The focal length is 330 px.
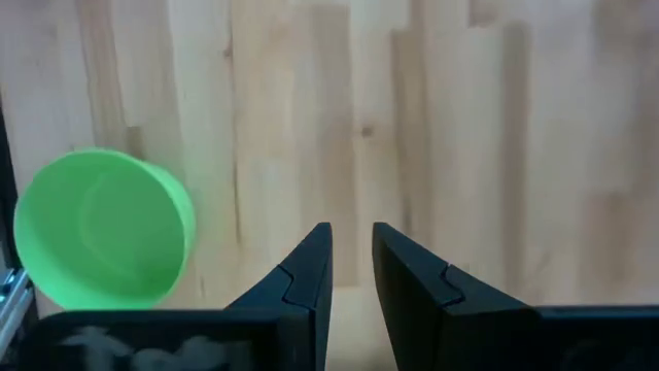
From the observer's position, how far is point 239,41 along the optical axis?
246 mm

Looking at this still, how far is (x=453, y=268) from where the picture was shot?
0.243 feet

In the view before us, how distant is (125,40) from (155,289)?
0.19 meters

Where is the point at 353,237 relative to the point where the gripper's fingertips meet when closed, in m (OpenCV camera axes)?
(0.010, 0.023, 0.154)

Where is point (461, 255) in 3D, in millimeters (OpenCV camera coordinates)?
(105, 55, 262)

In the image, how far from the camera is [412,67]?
9.65 inches

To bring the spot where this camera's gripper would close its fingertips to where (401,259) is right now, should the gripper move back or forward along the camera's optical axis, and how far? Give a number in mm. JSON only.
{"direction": "back", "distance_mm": 30}

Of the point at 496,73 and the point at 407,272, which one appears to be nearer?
the point at 407,272

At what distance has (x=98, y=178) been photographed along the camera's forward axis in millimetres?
259

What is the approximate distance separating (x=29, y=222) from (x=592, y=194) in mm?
406

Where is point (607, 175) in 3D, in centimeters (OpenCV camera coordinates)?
(21.1, -0.7, 25.1)

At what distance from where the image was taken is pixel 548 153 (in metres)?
0.25

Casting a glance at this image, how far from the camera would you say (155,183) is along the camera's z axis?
262 millimetres

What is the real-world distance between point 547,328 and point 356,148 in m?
0.22

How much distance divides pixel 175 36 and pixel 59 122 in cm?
11.5

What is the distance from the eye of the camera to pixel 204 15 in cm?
24.5

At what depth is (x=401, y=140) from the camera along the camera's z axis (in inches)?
9.93

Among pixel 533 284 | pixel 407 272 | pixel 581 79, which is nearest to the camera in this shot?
pixel 407 272

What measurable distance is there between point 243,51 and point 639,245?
1.105 feet

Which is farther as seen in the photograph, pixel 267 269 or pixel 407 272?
pixel 267 269

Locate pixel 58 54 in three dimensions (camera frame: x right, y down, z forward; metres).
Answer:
(-0.205, -0.099, 0.252)

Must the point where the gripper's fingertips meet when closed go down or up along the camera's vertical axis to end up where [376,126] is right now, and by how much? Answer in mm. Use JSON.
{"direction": "up", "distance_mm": 62}

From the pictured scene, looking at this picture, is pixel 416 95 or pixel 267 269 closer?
pixel 416 95

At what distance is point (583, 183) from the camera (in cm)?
25.2

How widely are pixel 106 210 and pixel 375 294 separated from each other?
22.5 cm

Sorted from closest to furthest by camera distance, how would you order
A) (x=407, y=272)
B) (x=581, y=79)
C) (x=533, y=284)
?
(x=407, y=272) < (x=581, y=79) < (x=533, y=284)

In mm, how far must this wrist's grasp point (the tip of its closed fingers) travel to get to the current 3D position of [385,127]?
158
